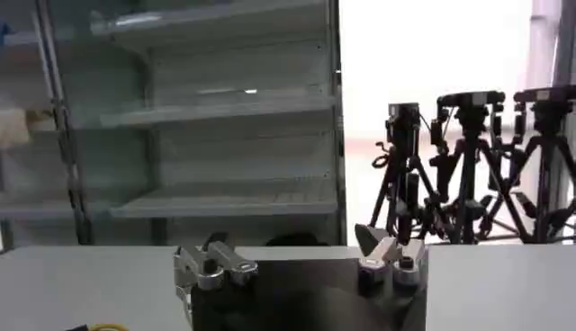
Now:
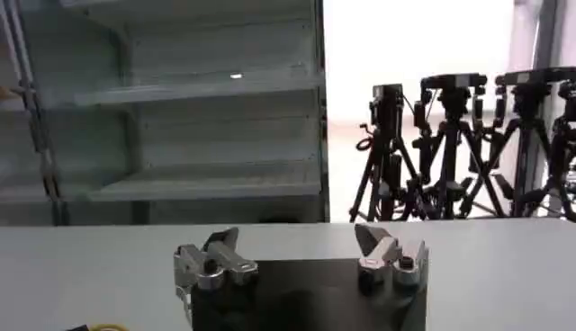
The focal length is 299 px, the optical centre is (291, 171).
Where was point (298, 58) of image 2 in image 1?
[313, 78]
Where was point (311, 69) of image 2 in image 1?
[326, 89]
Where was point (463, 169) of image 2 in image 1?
[482, 187]
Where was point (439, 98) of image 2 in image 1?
[456, 116]
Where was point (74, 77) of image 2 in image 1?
[100, 99]
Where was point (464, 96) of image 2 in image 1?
[482, 114]
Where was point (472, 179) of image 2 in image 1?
[491, 197]
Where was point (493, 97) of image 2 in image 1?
[512, 114]
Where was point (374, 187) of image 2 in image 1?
[391, 205]
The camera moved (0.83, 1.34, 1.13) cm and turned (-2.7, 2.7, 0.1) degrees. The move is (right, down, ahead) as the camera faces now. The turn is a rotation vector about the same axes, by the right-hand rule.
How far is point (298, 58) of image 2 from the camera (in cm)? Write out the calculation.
In image 1: (313, 78)
Lens distortion: small
With the camera's turn undone = (313, 78) rotated by (2.7, -2.7, -0.1) degrees = (299, 63)
Parallax in y = 63 − 58 = 5 px, too small to triangulate
Estimated depth ≈ 133.8 cm
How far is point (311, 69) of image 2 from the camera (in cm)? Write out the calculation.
In image 1: (326, 89)
Lens distortion: small
With the camera's turn undone = (326, 89) rotated by (2.7, -2.7, -0.1) degrees = (312, 74)
Parallax in y = 74 − 69 = 5 px, too small to triangulate
Estimated depth ≈ 134.1 cm
